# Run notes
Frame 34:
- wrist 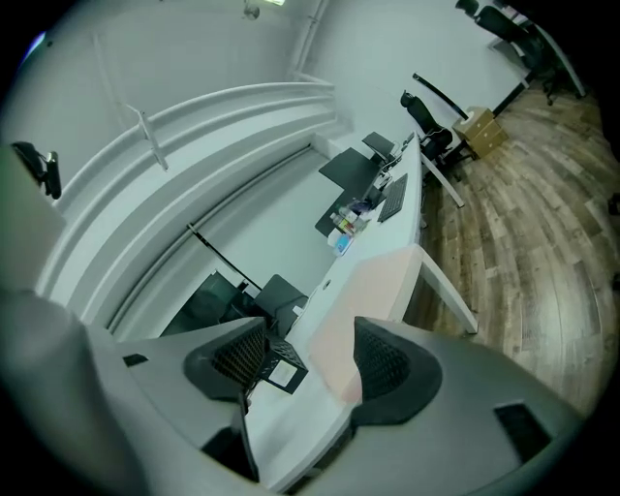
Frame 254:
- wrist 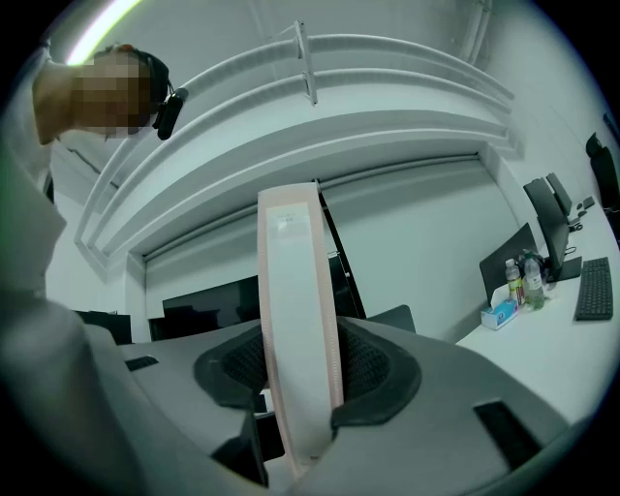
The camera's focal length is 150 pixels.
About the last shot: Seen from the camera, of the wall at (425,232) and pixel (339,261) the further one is the wall at (425,232).
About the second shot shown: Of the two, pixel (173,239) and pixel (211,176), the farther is pixel (173,239).
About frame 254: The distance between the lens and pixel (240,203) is 0.910m.
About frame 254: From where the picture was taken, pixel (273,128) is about 0.713m away.
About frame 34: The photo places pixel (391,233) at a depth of 0.492m.
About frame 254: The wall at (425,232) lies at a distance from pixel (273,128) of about 1.085m.
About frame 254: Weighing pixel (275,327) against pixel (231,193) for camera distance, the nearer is pixel (275,327).
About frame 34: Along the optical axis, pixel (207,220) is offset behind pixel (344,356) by 0.816m.
